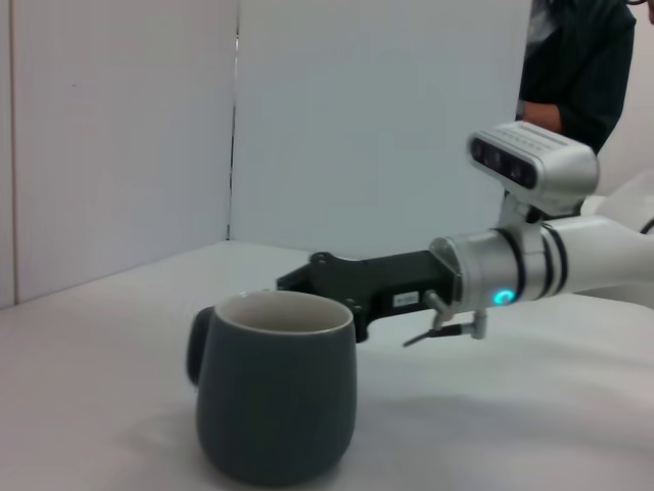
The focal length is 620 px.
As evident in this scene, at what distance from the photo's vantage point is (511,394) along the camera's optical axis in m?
0.484

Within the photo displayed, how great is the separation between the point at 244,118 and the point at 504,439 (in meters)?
0.660

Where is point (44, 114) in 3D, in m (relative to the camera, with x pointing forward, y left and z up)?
(0.588, 0.258, 0.126)

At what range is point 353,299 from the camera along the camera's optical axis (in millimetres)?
413

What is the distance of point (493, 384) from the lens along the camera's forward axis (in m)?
0.502

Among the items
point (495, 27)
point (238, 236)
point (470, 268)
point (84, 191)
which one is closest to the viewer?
point (470, 268)

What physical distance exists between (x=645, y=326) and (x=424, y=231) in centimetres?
30.6

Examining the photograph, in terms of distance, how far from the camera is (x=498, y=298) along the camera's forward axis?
0.434m

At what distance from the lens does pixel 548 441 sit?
0.415 m

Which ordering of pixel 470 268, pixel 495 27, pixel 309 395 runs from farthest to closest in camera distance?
pixel 495 27 → pixel 470 268 → pixel 309 395

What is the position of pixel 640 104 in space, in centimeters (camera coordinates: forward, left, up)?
(207.8, -105.7, 47.4)

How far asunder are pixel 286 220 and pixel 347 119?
0.588 ft

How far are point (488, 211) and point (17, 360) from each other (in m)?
0.607

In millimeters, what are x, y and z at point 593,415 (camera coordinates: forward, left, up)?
(457, -198, -122)

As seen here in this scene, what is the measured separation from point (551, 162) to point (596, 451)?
0.619 ft

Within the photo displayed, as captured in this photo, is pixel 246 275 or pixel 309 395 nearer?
pixel 309 395

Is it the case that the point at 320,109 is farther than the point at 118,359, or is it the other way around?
the point at 320,109

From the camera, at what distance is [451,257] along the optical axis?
433 millimetres

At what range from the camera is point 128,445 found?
0.373 metres

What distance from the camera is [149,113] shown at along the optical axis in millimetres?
740

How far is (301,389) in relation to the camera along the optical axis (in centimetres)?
32.9

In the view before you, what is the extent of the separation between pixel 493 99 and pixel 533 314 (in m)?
0.301

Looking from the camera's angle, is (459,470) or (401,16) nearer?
(459,470)
